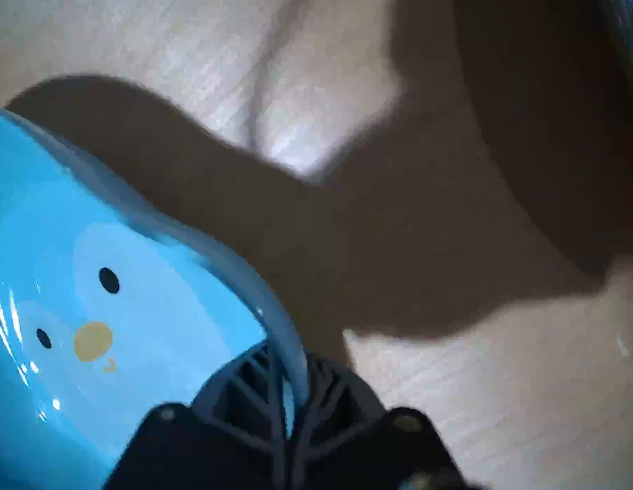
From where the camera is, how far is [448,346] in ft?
0.422

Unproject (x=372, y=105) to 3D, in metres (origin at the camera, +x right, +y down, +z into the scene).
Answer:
(0.019, -0.045, 0.110)

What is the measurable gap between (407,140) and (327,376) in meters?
0.078

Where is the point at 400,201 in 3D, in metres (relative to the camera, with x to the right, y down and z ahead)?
(0.029, -0.015, 0.117)

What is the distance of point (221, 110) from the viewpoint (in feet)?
0.384

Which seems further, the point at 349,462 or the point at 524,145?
the point at 524,145

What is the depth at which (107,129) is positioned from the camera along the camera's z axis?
12.5cm

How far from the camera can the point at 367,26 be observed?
0.340 ft

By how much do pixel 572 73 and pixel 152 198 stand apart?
15.6cm

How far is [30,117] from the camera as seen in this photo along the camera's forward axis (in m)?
0.128

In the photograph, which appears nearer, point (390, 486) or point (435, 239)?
point (390, 486)

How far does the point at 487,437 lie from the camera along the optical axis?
13.7 cm

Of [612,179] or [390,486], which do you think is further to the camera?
[612,179]

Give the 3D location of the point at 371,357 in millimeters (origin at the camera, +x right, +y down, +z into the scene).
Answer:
(22, 45, 134)

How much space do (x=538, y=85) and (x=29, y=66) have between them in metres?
0.200

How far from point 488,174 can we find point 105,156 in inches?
5.68

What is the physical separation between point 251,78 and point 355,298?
87 mm

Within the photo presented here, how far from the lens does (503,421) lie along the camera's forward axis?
134mm

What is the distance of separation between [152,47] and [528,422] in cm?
21.2

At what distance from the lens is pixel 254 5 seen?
10.6cm

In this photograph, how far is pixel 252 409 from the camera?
7.9 cm
